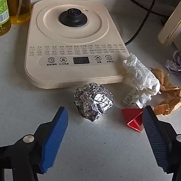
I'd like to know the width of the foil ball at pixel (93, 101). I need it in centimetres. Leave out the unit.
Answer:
4.7
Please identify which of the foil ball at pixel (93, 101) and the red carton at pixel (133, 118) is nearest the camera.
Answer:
foil ball
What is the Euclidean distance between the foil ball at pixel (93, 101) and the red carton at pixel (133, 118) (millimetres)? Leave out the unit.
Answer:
72
